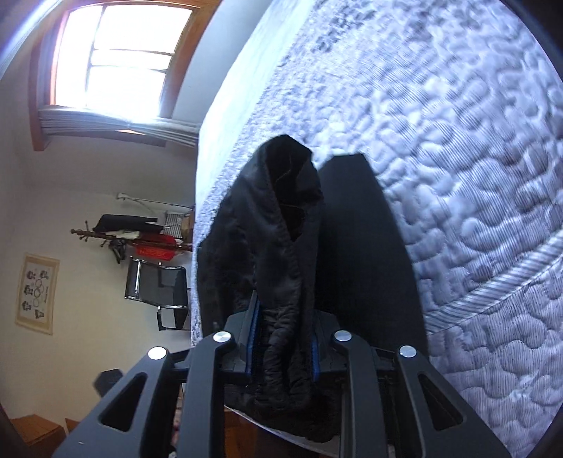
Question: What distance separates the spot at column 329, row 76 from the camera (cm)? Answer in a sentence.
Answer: Relative to the camera, the spot at column 329, row 76 sits at a depth of 24.8 cm.

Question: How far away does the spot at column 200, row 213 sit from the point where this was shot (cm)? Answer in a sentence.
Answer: The z-distance from the camera to the spot at column 200, row 213 is 97.8 cm.

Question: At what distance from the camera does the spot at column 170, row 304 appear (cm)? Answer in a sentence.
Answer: The spot at column 170, row 304 lies at roughly 194.5 cm from the camera.

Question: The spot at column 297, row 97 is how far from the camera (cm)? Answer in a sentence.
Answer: The spot at column 297, row 97 is at a depth of 33.2 cm.

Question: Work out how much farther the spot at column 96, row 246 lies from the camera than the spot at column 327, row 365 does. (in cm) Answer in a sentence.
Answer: The distance from the camera to the spot at column 96, row 246 minus the distance to the spot at column 327, row 365 comes out to 193.7 cm.

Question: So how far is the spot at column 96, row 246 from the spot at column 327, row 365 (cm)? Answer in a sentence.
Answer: The spot at column 96, row 246 and the spot at column 327, row 365 sit about 306.5 cm from each other.

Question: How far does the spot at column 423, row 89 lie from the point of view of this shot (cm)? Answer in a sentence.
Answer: The spot at column 423, row 89 lies at roughly 12.0 cm from the camera.

